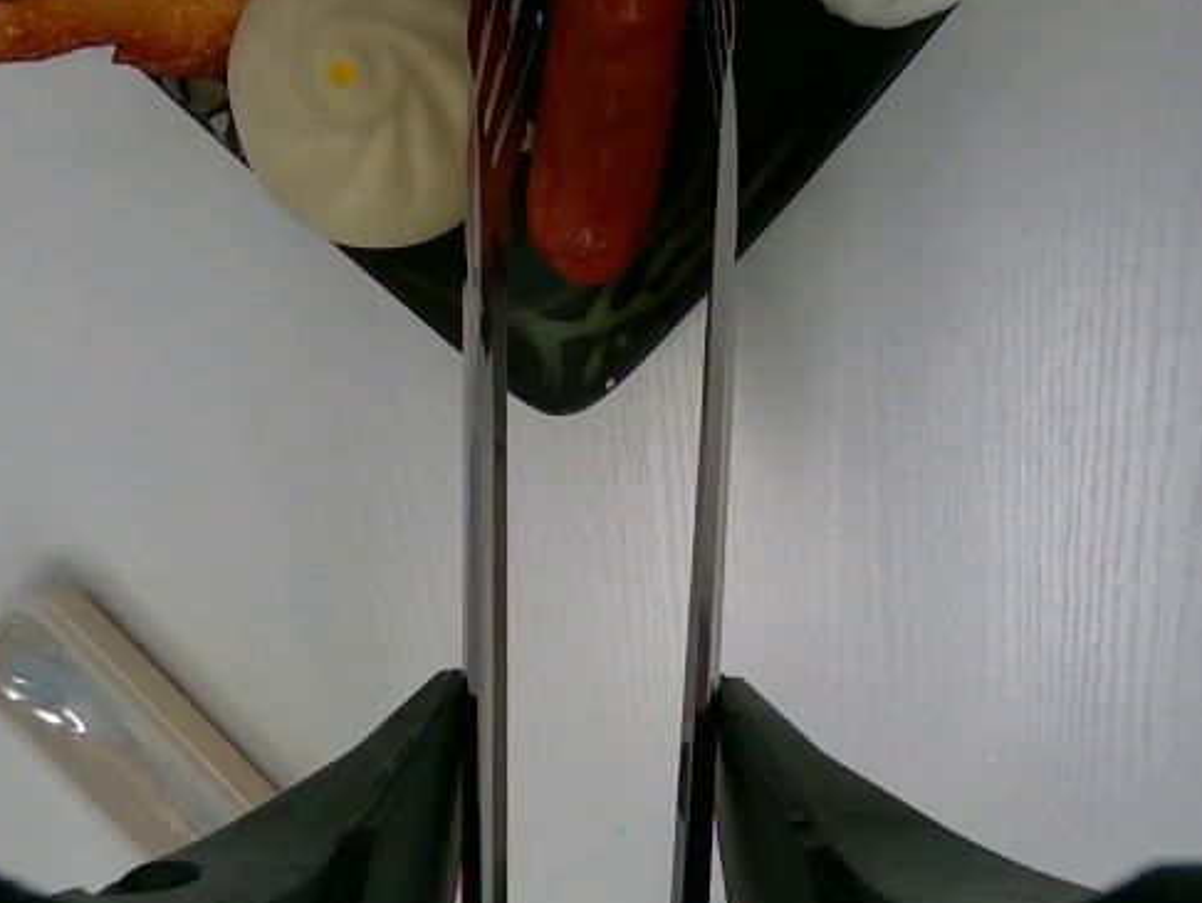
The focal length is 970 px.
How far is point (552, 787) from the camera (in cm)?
29.9
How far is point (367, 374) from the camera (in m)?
0.260
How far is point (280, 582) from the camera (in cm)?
29.6
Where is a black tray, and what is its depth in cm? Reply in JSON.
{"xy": [582, 342], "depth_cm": 22.1}
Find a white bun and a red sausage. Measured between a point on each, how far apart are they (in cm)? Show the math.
White bun: pixel (347, 107), depth ≈ 18.6 cm
Red sausage: pixel (607, 95), depth ≈ 18.6 cm
Offset across the image ≈ 5.0 cm
Depth offset = 18.6 − 18.6 = 0.0 cm
Total distance = √(offset across the image² + depth offset²) = √(5.0² + 0.0²) = 5.0 cm
